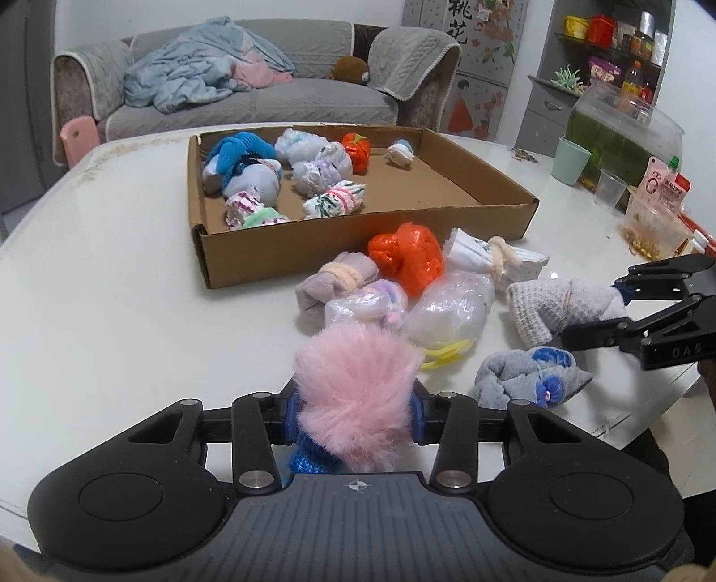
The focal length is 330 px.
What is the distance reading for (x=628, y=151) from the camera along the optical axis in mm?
466

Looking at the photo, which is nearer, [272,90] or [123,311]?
[123,311]

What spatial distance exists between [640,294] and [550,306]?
0.328 feet

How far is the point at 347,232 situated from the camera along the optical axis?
0.237 metres

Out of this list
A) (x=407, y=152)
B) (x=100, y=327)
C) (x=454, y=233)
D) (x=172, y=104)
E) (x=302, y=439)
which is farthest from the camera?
(x=172, y=104)

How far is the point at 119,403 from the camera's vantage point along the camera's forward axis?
5.92 inches

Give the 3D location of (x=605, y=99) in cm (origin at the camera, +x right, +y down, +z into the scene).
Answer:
(53.5, -44.2, 46.9)

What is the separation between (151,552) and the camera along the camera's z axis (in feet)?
0.116

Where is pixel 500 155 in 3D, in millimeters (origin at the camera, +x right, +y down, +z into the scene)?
(295, -309, 604)

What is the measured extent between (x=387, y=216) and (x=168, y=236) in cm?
19.4

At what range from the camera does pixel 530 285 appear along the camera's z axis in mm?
212

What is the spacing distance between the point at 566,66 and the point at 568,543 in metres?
1.884

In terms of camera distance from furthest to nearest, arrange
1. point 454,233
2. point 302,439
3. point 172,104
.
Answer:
1. point 172,104
2. point 454,233
3. point 302,439

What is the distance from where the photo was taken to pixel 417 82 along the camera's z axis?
1108mm

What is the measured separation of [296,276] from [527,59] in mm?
1875

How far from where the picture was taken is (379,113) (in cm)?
118.8

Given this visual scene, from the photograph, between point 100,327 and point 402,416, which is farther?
point 100,327

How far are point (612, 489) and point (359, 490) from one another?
53mm

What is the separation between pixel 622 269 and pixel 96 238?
0.622 meters

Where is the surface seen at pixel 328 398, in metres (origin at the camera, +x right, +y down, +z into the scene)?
(-0.011, 0.035, 0.123)

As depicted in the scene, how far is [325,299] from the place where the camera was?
195 millimetres

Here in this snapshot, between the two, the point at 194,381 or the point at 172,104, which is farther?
the point at 172,104

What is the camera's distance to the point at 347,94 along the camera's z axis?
1.180 metres
